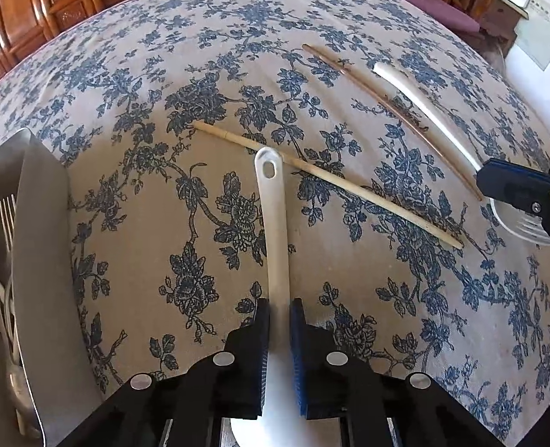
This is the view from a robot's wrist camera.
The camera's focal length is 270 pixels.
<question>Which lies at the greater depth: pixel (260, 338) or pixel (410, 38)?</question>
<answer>pixel (410, 38)</answer>
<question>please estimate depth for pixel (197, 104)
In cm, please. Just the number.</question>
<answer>18.9</answer>
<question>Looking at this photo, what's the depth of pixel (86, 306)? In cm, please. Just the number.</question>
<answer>12.7</answer>
